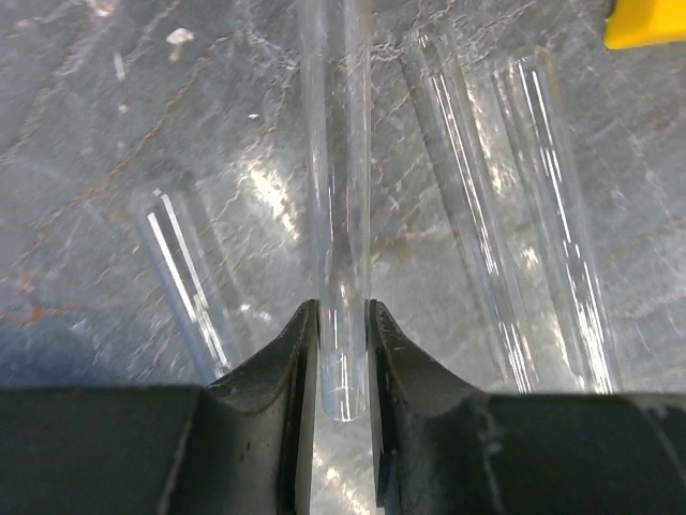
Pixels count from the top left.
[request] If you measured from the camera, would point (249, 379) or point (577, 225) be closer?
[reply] point (249, 379)
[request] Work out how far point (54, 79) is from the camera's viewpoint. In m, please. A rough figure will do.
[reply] 0.14 m
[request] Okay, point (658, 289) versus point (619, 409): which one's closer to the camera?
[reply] point (619, 409)
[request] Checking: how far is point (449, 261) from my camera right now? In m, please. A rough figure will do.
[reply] 0.17 m
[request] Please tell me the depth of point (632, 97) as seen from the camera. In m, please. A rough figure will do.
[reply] 0.14 m
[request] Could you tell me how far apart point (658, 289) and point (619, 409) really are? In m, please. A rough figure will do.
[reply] 0.17 m
